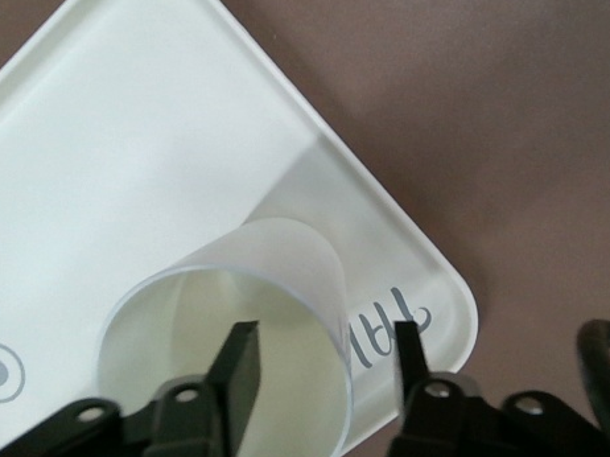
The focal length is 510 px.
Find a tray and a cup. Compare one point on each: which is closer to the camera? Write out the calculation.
Tray: pixel (139, 131), depth ≈ 22.0 cm
Cup: pixel (271, 274), depth ≈ 15.7 cm
Comparison: 15.7 < 22.0
Closer: cup
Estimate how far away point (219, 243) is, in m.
0.195
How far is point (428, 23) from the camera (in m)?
0.209
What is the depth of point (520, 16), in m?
0.207
